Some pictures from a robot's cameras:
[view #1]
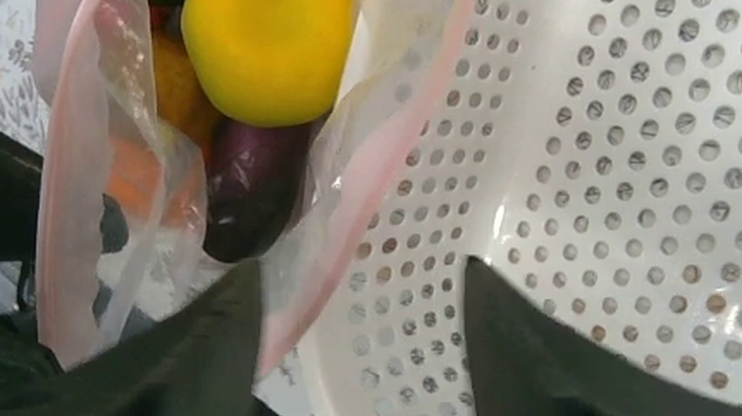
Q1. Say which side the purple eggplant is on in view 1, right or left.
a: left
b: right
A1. a

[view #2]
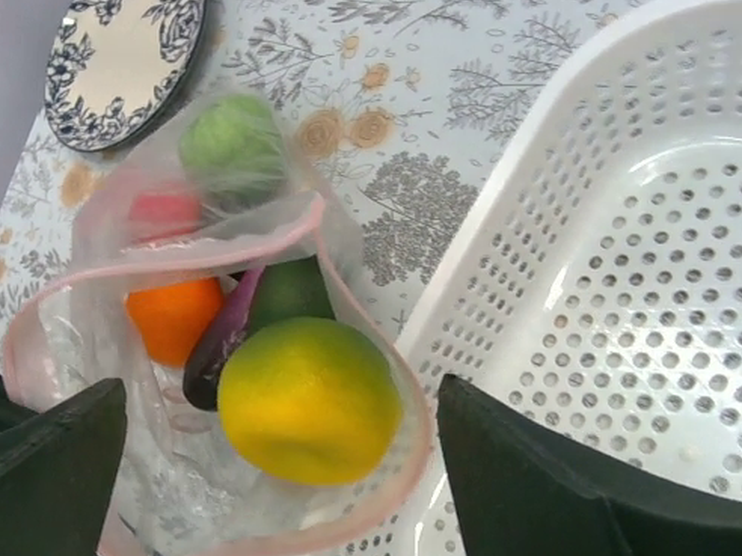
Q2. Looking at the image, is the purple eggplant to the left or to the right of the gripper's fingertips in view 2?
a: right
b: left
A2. b

